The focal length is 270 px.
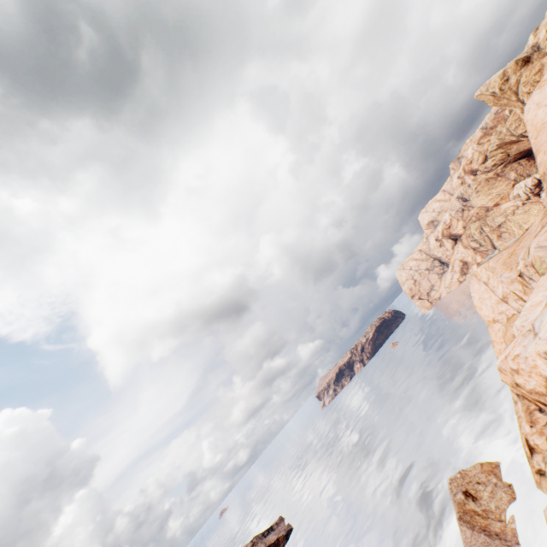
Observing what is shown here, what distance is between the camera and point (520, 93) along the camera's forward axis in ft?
257

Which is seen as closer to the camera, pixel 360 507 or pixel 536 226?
pixel 536 226

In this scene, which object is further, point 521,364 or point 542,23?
point 542,23

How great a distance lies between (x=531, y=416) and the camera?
108ft

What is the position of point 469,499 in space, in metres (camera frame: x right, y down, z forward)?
(25.68, 29.60, 35.81)

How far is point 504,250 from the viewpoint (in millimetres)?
30297

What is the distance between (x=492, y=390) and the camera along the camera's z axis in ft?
169

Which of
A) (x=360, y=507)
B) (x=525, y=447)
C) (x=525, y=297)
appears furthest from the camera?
(x=360, y=507)

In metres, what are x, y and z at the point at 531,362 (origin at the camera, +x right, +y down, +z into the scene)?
(11.98, 4.15, 12.72)

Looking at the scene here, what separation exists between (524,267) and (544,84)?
58.4ft

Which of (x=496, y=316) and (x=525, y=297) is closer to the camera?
(x=525, y=297)

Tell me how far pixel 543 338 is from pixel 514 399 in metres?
32.7

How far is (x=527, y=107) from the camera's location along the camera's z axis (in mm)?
27250

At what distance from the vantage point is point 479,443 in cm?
4412

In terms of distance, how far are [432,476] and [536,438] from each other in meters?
23.8

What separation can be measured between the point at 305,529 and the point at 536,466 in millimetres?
71096

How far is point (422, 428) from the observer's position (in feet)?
207

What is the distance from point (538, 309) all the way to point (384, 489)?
191 ft

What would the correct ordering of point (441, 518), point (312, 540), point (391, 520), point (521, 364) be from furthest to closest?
point (312, 540) > point (391, 520) > point (441, 518) > point (521, 364)

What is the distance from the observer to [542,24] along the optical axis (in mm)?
78000

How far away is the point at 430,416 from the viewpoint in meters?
64.2

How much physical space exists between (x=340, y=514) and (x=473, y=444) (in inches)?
1586

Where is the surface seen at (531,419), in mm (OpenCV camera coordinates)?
(30739, 17383, 32625)
